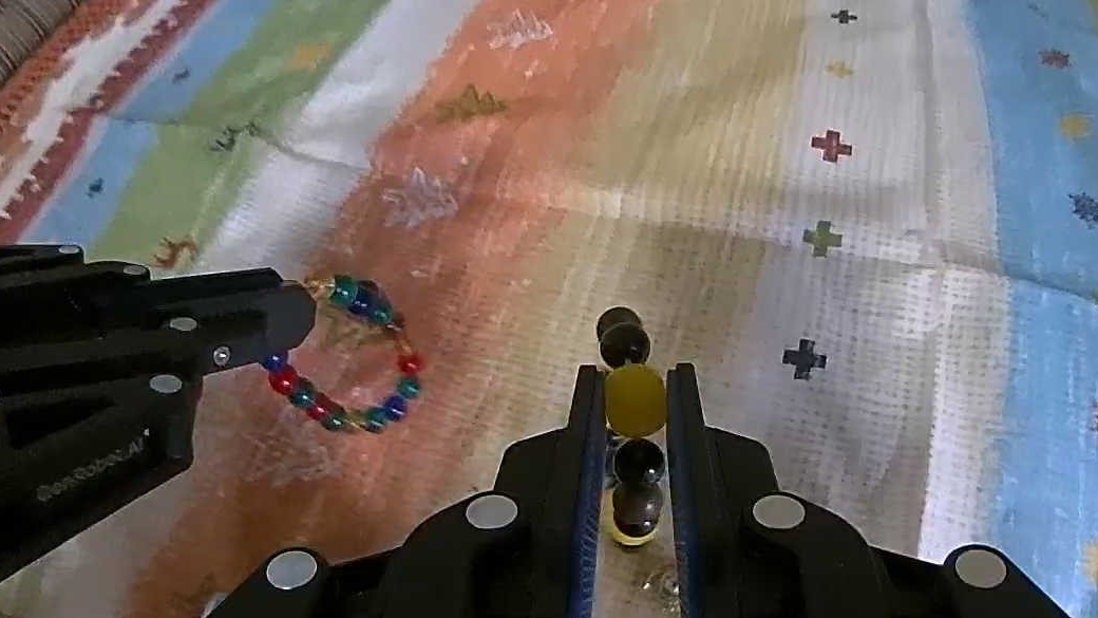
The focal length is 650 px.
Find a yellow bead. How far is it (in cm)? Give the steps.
Pixel: (632, 390)
Opposite edges: (634, 364), (637, 437)
Size in pixels = sqrt((637 - 634)^2 + (437 - 364)^2) = 73 px
Physical size ≈ 1.4 cm
Distance from the camera = focal length * physical size / size in pixels = 650 * 1.4 / 73 = 12.5 cm
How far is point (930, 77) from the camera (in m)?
0.33
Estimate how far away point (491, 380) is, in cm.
24.9
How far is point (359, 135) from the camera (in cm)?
33.0
